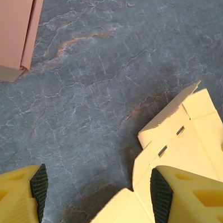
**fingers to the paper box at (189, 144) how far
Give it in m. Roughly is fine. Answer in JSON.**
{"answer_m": 0.26}

